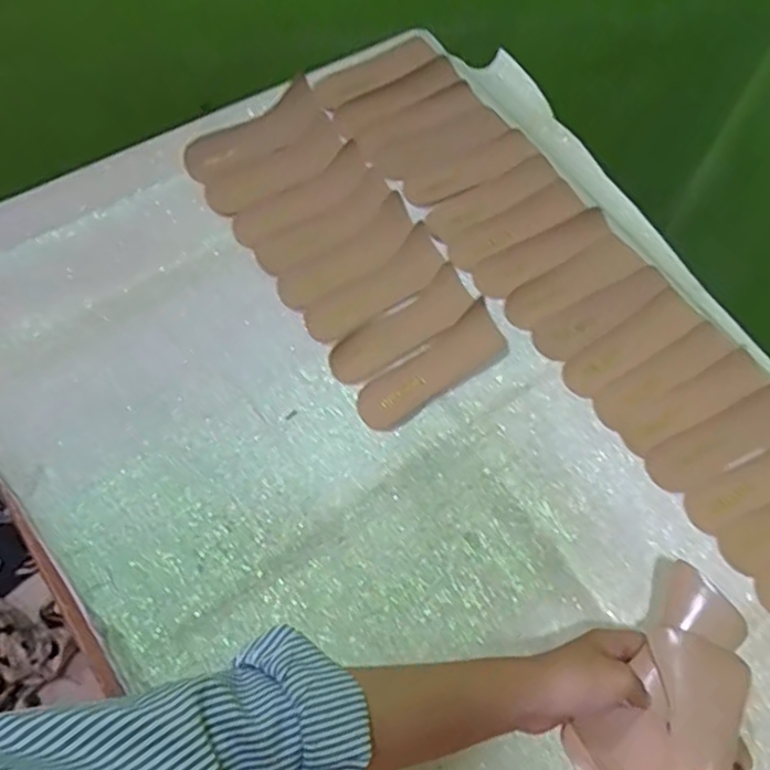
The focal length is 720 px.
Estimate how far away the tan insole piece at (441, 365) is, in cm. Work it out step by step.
Edge pixels: (365, 423), (496, 325)
Real size ≈ 14.3 cm
Apparent size = √((496 − 365)² + (423 − 325)²) = 164 px
Distance = focal length × real size ÷ apparent size = 720 × 14.3 ÷ 164 = 62.8 cm
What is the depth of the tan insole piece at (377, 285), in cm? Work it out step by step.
Edge pixels: (314, 338), (435, 246)
Real size ≈ 13.9 cm
Apparent size = √((435 − 314)² + (338 − 246)²) = 152 px
Distance = focal length × real size ÷ apparent size = 720 × 13.9 ÷ 152 = 65.8 cm
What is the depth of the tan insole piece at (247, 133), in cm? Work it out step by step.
Edge pixels: (190, 174), (314, 96)
Real size ≈ 14.7 cm
Apparent size = √((314 − 190)² + (174 − 96)²) = 146 px
Distance = focal length × real size ÷ apparent size = 720 × 14.7 ÷ 146 = 72.5 cm
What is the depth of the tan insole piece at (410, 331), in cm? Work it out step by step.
Edge pixels: (336, 377), (463, 284)
Real size ≈ 13.9 cm
Apparent size = √((463 − 336)² + (377 − 284)²) = 157 px
Distance = focal length × real size ÷ apparent size = 720 × 13.9 ÷ 157 = 63.7 cm
